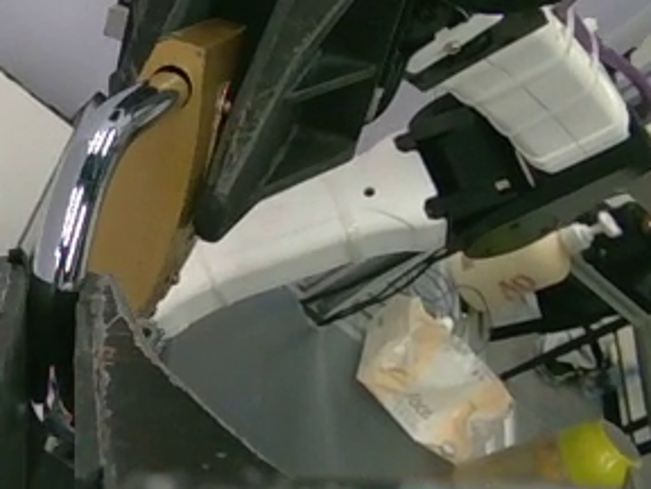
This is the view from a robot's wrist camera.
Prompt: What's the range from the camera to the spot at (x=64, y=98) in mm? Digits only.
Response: 899

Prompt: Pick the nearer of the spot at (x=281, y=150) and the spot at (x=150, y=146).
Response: spot at (x=150, y=146)

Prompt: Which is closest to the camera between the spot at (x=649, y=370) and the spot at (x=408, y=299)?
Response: spot at (x=408, y=299)

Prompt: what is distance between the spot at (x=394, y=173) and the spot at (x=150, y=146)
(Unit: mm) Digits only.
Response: 429

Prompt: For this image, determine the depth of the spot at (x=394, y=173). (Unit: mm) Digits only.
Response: 603

